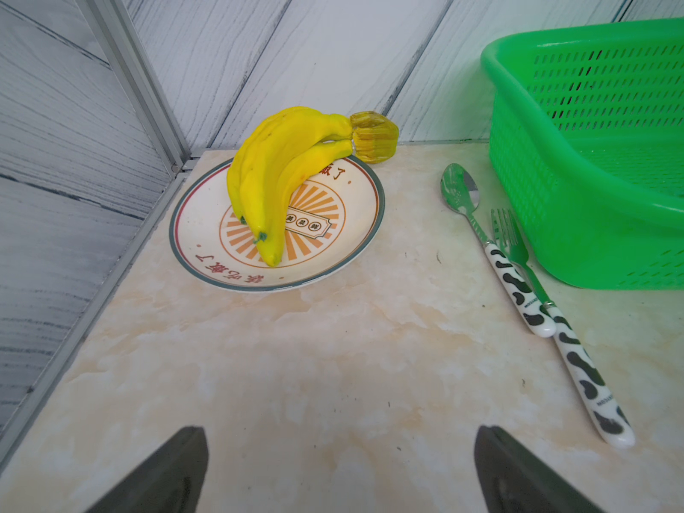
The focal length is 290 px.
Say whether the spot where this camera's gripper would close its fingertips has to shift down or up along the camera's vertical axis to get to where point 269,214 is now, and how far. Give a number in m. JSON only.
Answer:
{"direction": "up", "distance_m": 0.083}

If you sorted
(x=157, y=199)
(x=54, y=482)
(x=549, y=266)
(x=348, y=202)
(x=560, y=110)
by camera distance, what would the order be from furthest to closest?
(x=157, y=199) → (x=560, y=110) → (x=348, y=202) → (x=549, y=266) → (x=54, y=482)

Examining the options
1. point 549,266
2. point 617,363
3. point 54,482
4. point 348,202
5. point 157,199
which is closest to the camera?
point 54,482

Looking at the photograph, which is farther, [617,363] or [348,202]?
[348,202]

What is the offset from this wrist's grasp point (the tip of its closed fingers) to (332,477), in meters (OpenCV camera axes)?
(-0.002, 0.058, 0.059)

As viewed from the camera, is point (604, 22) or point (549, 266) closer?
point (549, 266)

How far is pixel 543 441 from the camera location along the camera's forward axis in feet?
0.525

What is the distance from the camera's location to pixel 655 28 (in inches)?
11.10

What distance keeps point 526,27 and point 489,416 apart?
14.02 inches

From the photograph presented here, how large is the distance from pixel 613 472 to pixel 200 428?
206 millimetres

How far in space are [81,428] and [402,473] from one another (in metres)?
0.200

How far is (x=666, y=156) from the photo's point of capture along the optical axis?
0.325 m

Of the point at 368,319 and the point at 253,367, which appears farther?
the point at 368,319

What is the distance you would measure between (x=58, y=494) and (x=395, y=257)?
262 millimetres

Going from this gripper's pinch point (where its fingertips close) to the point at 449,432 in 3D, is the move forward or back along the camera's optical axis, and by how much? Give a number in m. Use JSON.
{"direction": "forward", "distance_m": 0.072}

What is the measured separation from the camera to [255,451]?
0.160 meters

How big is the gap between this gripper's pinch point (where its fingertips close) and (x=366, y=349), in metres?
0.108

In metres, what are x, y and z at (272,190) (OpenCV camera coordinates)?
(-0.056, -0.049, 0.231)

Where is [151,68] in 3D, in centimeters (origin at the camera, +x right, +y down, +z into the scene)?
(-22.2, -20.3, 33.6)

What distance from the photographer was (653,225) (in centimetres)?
15.9

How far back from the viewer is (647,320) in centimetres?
20.6

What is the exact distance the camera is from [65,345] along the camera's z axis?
213 mm

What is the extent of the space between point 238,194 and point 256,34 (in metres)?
0.211

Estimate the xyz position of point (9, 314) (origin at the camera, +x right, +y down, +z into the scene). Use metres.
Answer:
(-0.268, 0.044, 0.219)

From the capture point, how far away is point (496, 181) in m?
0.315

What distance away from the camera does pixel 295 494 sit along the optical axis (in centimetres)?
14.7
